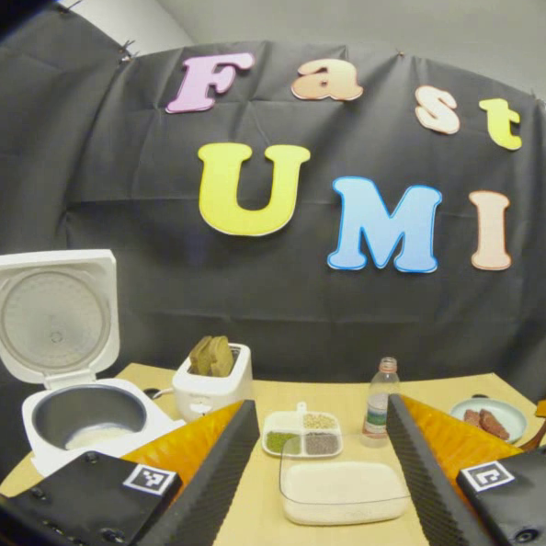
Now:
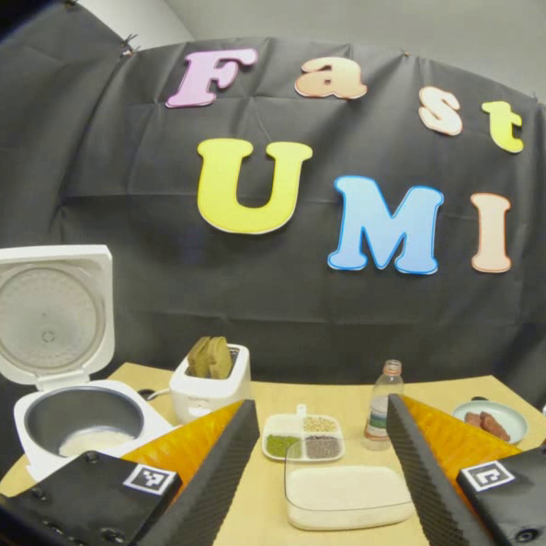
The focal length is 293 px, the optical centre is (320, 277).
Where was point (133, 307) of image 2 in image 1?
[138, 308]
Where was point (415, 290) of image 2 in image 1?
[414, 288]
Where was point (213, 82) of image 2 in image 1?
[211, 87]
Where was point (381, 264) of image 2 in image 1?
[380, 263]
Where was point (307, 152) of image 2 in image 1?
[305, 154]
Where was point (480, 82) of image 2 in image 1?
[477, 80]
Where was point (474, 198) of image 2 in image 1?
[473, 196]
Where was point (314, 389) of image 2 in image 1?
[316, 387]
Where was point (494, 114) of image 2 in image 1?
[492, 112]
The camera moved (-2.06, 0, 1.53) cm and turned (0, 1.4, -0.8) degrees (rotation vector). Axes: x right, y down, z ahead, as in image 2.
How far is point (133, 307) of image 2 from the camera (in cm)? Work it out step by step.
Match in image 1: (138, 308)
Lens distortion: too large to triangulate
Estimated depth ≈ 80.9 cm
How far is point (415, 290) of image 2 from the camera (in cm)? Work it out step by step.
Match in image 1: (414, 288)
Lens distortion: small
Without the rotation = (414, 288) rotated by (0, -1.4, 0.8) degrees = (406, 289)
Parallax in x = 406 − 415 = -9 px, too small to triangulate
Estimated depth ≈ 90.0 cm
